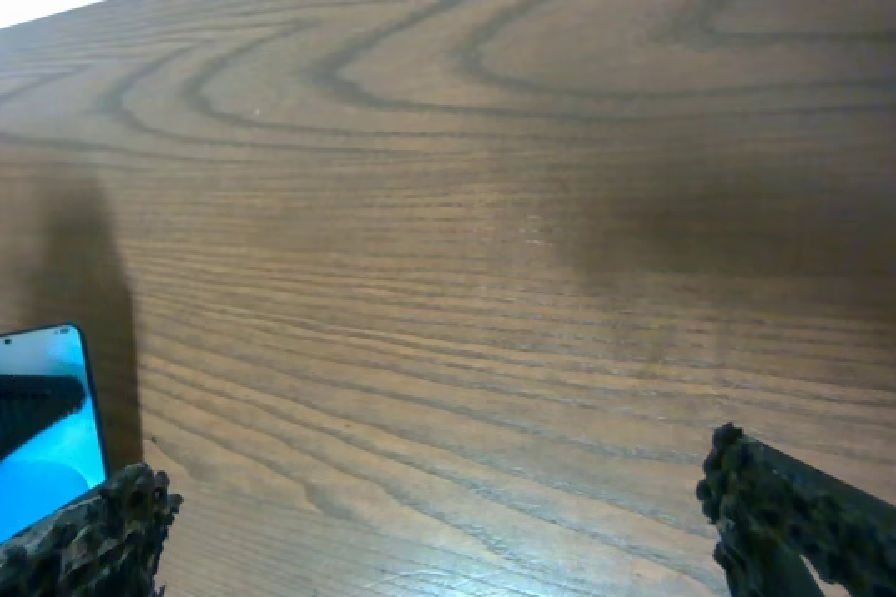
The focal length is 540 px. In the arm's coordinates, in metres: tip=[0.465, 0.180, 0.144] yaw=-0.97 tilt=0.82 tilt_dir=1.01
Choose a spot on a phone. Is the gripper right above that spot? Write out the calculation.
Phone: pixel (54, 469)
Spot straight below the gripper: (555, 481)
Offset right in the picture ≈ -0.266 m
Offset up in the picture ≈ 0.001 m
Picture right, in the arm's axes = (cos(yaw), sin(yaw)) = (cos(-0.97), sin(-0.97)) = (0.565, -0.825)
Picture up, in the arm's axes = (-sin(yaw), cos(yaw)) = (0.825, 0.565)
Move = offset right × picture right + offset up × picture up = -0.266 × (0.565, -0.825) + 0.001 × (0.825, 0.565) = (-0.149, 0.220) m
Target = tip + move = (0.465, 0.180) + (-0.149, 0.220) = (0.316, 0.400) m
Distance to move = √((-0.149)² + 0.220²) = 0.266 m
Lined up (within 0.02 m)? 0.266 ≥ 0.02, so no
